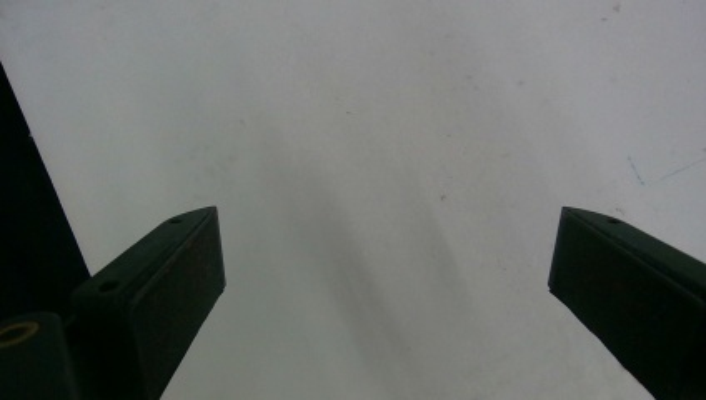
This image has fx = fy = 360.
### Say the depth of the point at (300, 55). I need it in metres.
0.172 metres

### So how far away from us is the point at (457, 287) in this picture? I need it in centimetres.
16.5 centimetres

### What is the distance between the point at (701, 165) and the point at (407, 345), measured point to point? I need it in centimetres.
15.7 centimetres

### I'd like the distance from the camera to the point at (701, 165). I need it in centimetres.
16.4 centimetres

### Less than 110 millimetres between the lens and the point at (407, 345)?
no

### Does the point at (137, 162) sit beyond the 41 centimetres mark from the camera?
no

